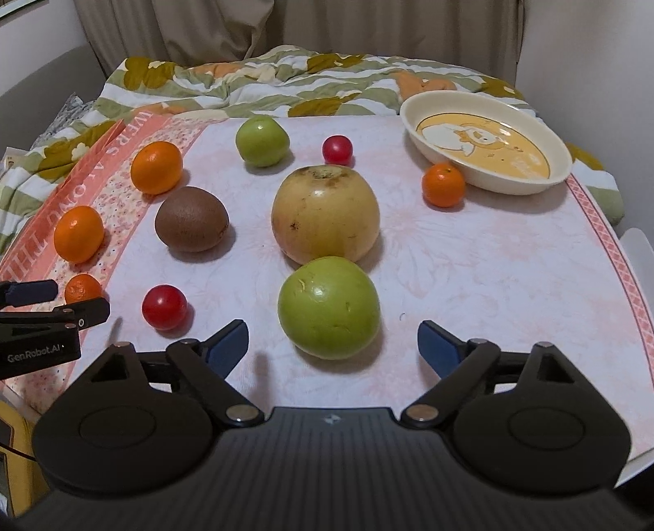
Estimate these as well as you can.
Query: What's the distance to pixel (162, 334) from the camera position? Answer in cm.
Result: about 18.8 cm
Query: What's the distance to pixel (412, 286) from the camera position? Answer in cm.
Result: about 20.1 cm
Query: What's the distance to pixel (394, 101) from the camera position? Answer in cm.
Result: about 72.2 cm
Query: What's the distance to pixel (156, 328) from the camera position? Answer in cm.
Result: about 18.2 cm
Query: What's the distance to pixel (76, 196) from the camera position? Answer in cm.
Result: about 30.2 cm
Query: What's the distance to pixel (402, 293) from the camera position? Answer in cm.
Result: about 19.9 cm
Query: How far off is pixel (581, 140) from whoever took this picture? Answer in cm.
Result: about 67.6 cm
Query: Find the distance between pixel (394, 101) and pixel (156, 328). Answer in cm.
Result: about 78.0 cm
